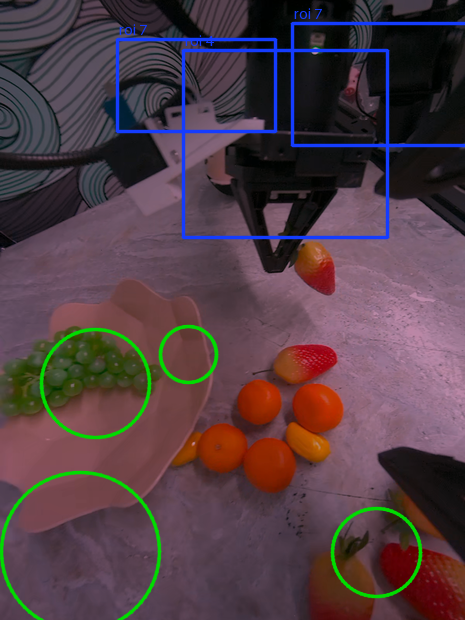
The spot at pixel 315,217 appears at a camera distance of 205 mm.
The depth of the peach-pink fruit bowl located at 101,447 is 285 mm.
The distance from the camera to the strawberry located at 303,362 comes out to 252 mm.
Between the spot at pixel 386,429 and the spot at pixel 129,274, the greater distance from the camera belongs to the spot at pixel 129,274.
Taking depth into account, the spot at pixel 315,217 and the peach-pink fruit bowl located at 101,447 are 308 mm apart.
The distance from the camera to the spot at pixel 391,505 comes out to 200 mm.
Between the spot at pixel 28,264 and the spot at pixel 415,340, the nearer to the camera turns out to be the spot at pixel 415,340.
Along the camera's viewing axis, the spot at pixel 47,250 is 564 mm out.
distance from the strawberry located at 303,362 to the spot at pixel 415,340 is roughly 112 mm
